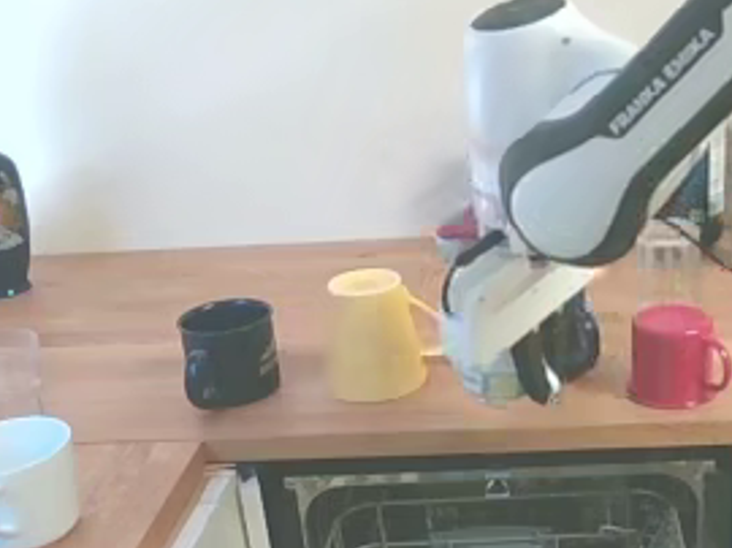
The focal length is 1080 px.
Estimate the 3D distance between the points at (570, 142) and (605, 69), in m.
0.105
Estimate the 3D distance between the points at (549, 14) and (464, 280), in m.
0.200
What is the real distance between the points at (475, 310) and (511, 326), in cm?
5.2
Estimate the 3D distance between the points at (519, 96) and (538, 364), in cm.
25.6
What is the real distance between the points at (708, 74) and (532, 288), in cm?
29.1
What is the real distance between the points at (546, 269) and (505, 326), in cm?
6.0
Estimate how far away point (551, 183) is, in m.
0.662
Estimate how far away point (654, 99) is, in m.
0.613
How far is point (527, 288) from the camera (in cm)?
85.1
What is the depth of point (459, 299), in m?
0.809
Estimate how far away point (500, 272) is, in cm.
81.6
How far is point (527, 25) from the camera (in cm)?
72.3
